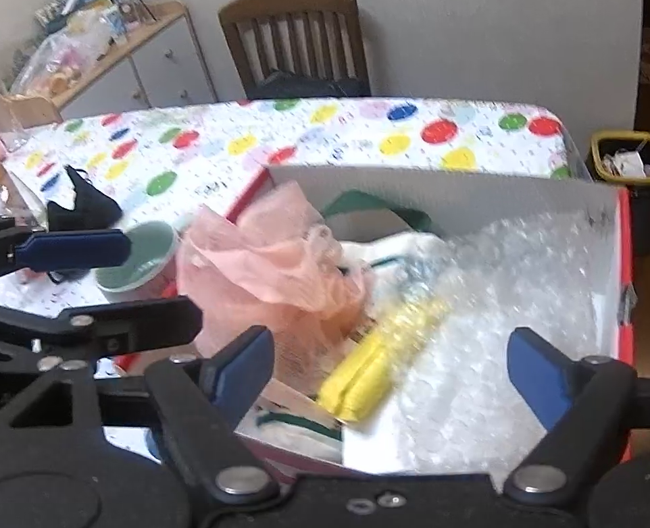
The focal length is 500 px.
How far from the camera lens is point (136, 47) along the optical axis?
1.17 metres

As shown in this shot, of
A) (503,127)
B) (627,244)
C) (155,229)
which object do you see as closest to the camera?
(627,244)

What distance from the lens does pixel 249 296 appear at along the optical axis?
0.27m

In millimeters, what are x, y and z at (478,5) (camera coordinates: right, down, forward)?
(369, -642, 1090)

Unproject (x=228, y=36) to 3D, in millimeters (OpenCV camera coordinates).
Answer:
(-293, -640, 1320)

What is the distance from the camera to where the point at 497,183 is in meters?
0.32

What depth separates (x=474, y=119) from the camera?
1.844 ft

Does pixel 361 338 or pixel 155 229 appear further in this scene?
pixel 155 229

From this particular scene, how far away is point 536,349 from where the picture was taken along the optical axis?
0.11 m

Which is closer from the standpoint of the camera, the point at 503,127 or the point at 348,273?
the point at 348,273

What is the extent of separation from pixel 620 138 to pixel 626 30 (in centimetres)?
30.4

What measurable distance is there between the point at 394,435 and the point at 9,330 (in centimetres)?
19.2

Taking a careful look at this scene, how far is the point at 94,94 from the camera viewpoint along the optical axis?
3.479 feet

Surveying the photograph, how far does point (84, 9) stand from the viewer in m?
1.09

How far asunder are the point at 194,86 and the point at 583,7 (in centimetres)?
111.2

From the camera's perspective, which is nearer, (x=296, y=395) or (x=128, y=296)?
(x=296, y=395)

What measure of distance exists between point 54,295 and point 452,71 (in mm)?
1124

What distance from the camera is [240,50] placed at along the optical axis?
1350mm

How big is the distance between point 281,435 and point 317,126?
457mm

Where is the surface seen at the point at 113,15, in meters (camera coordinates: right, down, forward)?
(-0.574, -0.626, 1.119)

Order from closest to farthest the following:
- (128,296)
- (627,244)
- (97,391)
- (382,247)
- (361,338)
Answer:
(97,391) < (627,244) < (361,338) < (382,247) < (128,296)

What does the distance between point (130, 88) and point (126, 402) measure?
4.168 feet

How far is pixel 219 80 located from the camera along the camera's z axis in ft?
4.91
